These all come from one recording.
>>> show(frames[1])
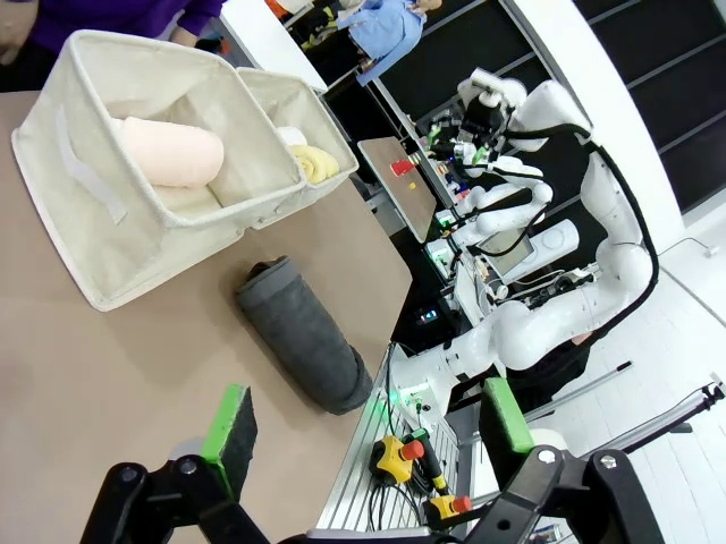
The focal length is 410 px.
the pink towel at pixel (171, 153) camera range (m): 0.41
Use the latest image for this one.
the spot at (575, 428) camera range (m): 2.67
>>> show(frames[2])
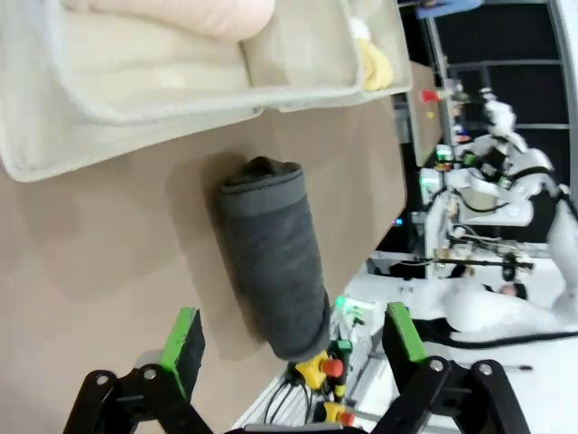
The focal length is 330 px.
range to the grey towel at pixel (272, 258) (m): 0.30
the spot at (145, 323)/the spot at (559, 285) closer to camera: spot at (145, 323)
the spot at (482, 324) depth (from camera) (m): 0.66
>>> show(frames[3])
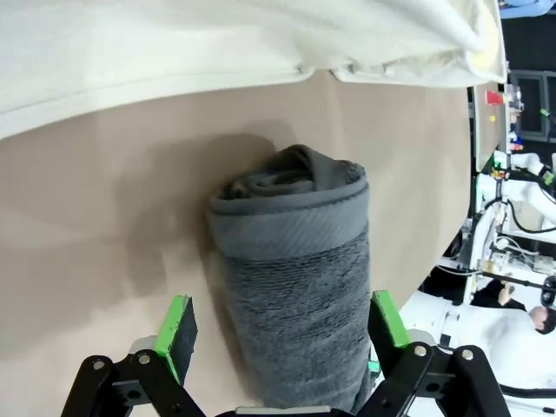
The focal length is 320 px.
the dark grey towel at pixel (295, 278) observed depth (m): 0.15
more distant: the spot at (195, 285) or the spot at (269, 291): spot at (195, 285)
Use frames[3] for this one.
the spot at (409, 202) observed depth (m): 0.39
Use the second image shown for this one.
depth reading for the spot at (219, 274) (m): 0.32
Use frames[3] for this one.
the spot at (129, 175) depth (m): 0.14
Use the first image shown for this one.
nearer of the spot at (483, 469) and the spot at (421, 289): spot at (483, 469)
